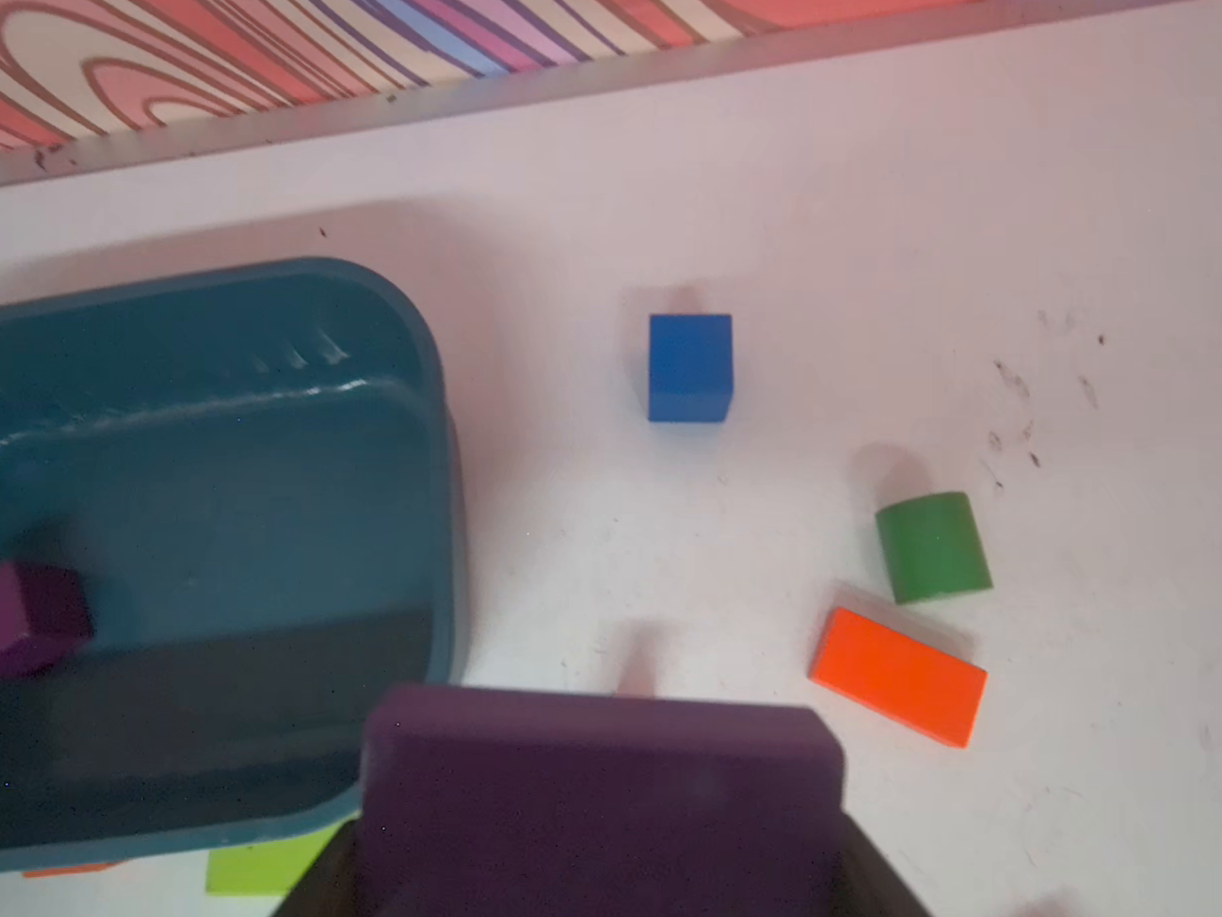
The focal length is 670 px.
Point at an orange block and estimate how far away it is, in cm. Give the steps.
Pixel: (878, 667)
Edges: (884, 714), (916, 641)
Size in pixels = sqrt((916 - 884)**2 + (714 - 641)**2) = 80 px
Real size ~ 2.5 cm
Distance from the camera = focal length * real size / size in pixels = 670 * 2.5 / 80 = 20.9 cm
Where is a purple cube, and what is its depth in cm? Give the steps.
Pixel: (17, 613)
Edges: (1, 563), (30, 674)
Size in pixels = sqrt((30 - 1)**2 + (674 - 563)**2) = 115 px
Real size ~ 4.1 cm
Distance from the camera = focal length * real size / size in pixels = 670 * 4.1 / 115 = 23.9 cm
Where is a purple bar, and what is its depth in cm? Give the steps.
Pixel: (577, 830)
Edges: (360, 820), (837, 844)
Size in pixels = sqrt((837 - 360)**2 + (844 - 820)**2) = 478 px
Real size ~ 6.1 cm
Distance from the camera = focal length * real size / size in pixels = 670 * 6.1 / 478 = 8.6 cm
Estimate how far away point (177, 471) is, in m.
0.28
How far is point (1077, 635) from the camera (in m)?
0.23
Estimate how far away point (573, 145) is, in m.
0.31
